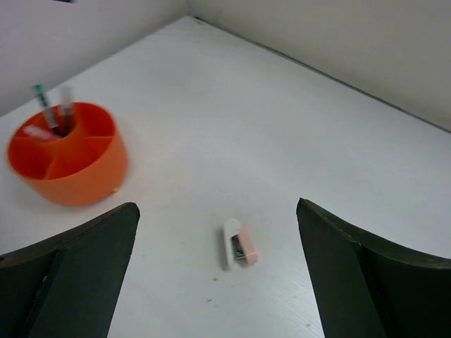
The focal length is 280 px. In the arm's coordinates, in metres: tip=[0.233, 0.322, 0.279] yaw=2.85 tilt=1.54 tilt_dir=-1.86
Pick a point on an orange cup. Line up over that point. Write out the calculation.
Orange cup: at (75, 169)
Spot straight below the gripper: (222, 311)
Offset right in the picture ≈ -0.206 m
Offset up in the picture ≈ 0.166 m
Picture right, in the arm's axes = (cos(yaw), sin(yaw)) = (cos(2.85), sin(2.85)) = (-0.958, 0.287)
Picture up, in the arm's axes = (-sin(yaw), cos(yaw)) = (-0.287, -0.958)
Move = offset right × picture right + offset up × picture up = -0.206 × (-0.958, 0.287) + 0.166 × (-0.287, -0.958) = (0.150, -0.218) m
Target = tip + move = (0.233, 0.322) + (0.150, -0.218) = (0.383, 0.104) m
Length of the move = √(0.150² + (-0.218)²) = 0.265 m
Lined up to begin with (within 0.02 m)? 0.265 ≥ 0.02, so no
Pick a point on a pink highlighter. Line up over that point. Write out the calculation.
Pink highlighter: at (238, 244)
Spot straight below the gripper: (222, 311)
Offset right in the picture ≈ 0.021 m
Offset up in the picture ≈ 0.079 m
Picture right, in the arm's axes = (cos(yaw), sin(yaw)) = (cos(2.85), sin(2.85)) = (-0.958, 0.287)
Picture up, in the arm's axes = (-sin(yaw), cos(yaw)) = (-0.287, -0.958)
Move = offset right × picture right + offset up × picture up = 0.021 × (-0.958, 0.287) + 0.079 × (-0.287, -0.958) = (-0.043, -0.070) m
Target = tip + move = (0.233, 0.322) + (-0.043, -0.070) = (0.190, 0.252) m
Length of the move = √((-0.043)² + (-0.070)²) = 0.082 m
Lined up to begin with (within 0.02 m)? 0.082 ≥ 0.02, so no
